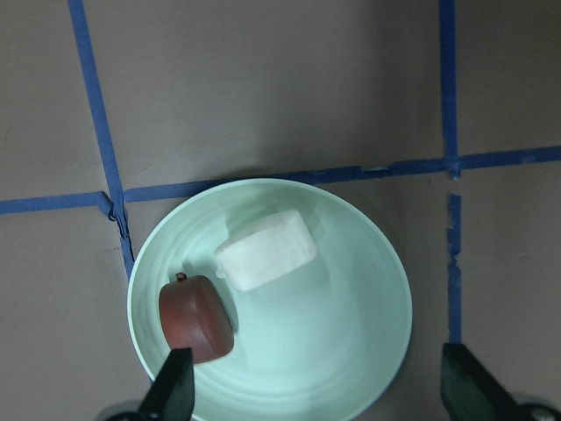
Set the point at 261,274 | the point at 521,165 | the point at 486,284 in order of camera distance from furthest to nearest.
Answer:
the point at 486,284 > the point at 521,165 > the point at 261,274

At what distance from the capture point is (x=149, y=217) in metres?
0.299

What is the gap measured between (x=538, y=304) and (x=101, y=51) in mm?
363

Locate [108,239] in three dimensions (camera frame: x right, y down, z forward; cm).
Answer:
(-13.1, 2.0, 30.4)

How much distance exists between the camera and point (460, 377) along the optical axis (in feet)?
0.426

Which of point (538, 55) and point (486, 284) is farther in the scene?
point (486, 284)

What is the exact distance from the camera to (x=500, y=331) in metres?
0.313

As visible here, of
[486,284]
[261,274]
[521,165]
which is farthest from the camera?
[486,284]

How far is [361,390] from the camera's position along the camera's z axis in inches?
12.03

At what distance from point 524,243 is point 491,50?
5.43 inches

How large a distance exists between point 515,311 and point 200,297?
236 millimetres

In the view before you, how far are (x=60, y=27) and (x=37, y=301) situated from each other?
0.668ft

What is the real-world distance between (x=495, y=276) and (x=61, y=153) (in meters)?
0.329

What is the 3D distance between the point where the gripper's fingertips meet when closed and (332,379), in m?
0.175

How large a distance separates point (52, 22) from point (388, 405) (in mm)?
377

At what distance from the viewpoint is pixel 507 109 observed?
273 mm

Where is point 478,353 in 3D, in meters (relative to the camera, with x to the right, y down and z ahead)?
(0.153, 0.111, 0.319)

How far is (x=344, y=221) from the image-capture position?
11.12 inches

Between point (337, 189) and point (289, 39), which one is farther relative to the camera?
point (337, 189)

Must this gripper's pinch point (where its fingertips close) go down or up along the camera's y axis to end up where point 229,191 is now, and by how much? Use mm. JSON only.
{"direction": "up", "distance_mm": 71}

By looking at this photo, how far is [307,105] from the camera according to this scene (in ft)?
0.907

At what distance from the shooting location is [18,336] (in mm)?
326

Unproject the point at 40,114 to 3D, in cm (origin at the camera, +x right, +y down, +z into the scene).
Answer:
(-16.9, -6.8, 28.3)

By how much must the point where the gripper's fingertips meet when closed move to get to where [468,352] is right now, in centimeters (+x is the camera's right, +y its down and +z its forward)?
(5.0, -1.0, -2.3)

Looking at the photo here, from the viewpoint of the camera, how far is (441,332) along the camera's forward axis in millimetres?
315

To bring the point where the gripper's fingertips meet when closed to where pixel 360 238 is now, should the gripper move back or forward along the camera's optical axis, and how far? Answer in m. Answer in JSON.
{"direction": "forward", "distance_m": 0.124}

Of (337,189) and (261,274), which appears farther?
(337,189)
